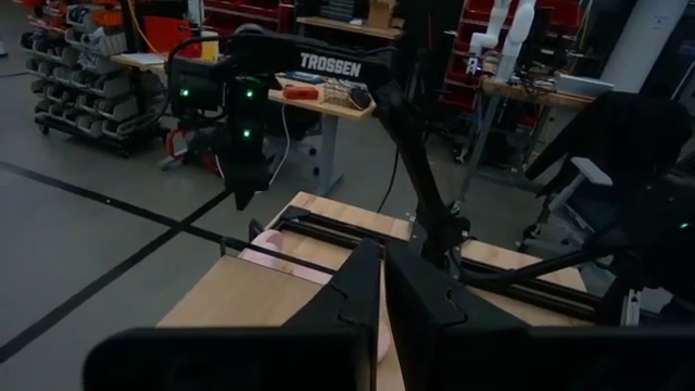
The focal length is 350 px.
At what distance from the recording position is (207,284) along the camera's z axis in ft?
1.661

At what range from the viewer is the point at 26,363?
4.356 feet

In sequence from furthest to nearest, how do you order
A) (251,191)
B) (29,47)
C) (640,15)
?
(640,15) → (29,47) → (251,191)

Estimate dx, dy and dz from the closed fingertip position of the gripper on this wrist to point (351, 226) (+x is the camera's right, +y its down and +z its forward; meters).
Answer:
(-0.006, 0.051, 0.789)

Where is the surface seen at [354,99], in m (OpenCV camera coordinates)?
(0.031, -0.654, 2.313)

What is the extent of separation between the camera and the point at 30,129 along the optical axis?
118.40 inches

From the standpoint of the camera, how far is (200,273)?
1839mm

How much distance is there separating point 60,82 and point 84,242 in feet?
5.771

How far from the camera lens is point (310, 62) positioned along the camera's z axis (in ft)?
1.674

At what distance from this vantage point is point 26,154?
2.646 metres

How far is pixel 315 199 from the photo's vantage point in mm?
997

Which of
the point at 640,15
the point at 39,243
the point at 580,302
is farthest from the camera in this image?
the point at 640,15

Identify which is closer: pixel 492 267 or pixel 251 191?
pixel 251 191

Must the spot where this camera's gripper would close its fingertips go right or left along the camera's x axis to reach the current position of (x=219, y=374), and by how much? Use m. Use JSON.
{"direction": "left", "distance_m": 0.024}

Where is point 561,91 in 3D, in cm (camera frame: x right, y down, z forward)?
(143.6, -72.5, 235.8)

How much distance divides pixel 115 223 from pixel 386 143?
2.665 metres

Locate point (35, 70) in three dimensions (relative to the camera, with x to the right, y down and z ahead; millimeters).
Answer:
(-2592, -1062, 2869)

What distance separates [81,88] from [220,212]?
165.0 centimetres

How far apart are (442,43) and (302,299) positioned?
17.155 ft

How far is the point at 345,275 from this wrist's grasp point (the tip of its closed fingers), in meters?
0.031

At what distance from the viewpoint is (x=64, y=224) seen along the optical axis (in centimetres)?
203.1

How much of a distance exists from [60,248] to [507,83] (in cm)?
287.1

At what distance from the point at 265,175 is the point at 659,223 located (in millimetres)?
672

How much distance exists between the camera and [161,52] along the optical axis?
9.317ft

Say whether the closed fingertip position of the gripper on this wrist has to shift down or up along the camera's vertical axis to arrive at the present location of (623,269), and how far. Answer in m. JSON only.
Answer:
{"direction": "down", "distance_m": 0.118}

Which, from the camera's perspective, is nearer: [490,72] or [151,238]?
[151,238]

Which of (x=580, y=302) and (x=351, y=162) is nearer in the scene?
(x=580, y=302)
